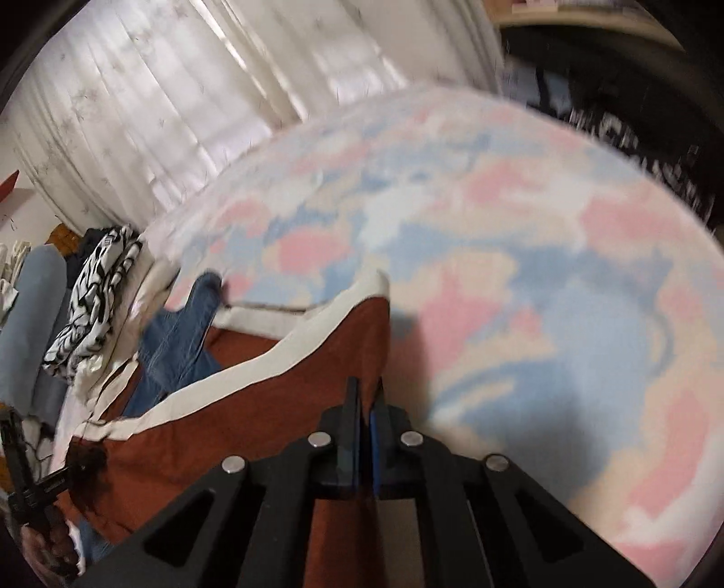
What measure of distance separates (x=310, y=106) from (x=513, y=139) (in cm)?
96.8

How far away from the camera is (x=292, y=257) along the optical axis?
0.318m

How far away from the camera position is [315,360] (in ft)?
0.599

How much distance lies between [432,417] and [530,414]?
0.060 m

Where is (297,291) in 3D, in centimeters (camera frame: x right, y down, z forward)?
(-6.7, -2.0, 27.7)

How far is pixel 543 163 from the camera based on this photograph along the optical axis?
0.790ft

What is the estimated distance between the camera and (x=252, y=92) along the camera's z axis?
799 millimetres

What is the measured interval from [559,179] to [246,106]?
3.851 feet

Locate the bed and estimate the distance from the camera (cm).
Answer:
(521, 272), 18.7 cm

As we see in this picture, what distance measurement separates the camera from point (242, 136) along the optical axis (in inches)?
37.63

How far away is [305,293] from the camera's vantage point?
0.270m

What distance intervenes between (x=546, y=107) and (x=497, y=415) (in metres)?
0.930

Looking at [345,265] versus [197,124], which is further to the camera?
[197,124]

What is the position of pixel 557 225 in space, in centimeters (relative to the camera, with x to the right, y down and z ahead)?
(17.2, -7.6, 19.1)

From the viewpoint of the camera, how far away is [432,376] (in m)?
0.172

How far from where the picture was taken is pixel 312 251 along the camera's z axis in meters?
0.310

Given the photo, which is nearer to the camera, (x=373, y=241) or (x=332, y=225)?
(x=373, y=241)

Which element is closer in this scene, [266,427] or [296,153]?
[266,427]
